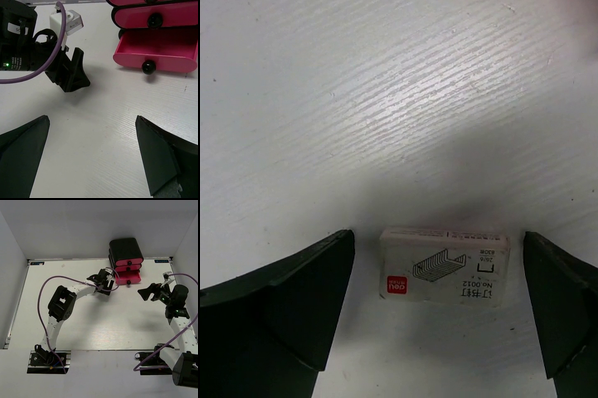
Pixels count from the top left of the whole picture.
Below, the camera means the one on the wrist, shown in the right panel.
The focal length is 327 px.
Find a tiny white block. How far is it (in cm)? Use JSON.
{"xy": [444, 267], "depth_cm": 13.8}
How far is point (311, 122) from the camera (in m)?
0.143
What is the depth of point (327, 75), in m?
0.138
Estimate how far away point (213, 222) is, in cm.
15.4
